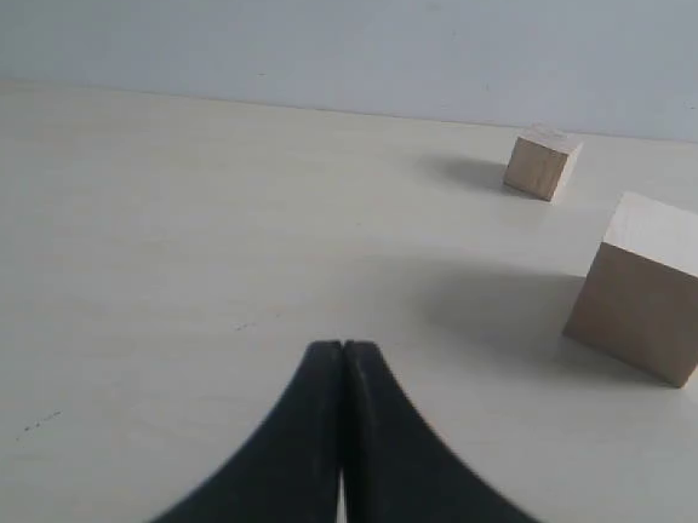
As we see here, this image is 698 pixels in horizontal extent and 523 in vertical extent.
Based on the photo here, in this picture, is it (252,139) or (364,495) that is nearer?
(364,495)

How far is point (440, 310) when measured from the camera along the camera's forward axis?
0.418 meters

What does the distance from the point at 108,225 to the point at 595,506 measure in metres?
0.364

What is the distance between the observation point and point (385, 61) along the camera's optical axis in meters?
0.637

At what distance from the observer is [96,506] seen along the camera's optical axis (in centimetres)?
27.8

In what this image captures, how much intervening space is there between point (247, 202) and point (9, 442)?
25.3 cm

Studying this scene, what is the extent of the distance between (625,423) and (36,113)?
56.4cm

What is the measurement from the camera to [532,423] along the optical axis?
1.146ft

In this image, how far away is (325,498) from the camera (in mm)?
70

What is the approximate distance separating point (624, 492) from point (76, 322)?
321 mm

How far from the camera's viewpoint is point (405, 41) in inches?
24.62

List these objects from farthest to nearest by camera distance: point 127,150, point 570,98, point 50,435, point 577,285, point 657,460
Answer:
1. point 570,98
2. point 127,150
3. point 577,285
4. point 657,460
5. point 50,435

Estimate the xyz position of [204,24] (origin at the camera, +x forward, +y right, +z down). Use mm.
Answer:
(600, -148, -243)

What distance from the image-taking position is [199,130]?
58.9cm

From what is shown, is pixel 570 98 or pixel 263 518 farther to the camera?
pixel 570 98

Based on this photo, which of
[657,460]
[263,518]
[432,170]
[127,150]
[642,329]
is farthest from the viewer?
[432,170]

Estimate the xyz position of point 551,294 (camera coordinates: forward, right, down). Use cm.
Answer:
(44.9, 15.1, 2.4)

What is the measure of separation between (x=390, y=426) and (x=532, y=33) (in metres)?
0.635

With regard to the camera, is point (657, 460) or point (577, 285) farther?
point (577, 285)

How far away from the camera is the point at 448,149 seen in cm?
62.7

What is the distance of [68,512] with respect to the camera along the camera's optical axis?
274 mm

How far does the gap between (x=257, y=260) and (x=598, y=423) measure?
243 millimetres

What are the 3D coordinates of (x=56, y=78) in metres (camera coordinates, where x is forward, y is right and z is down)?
(0.625, -0.310, -0.195)
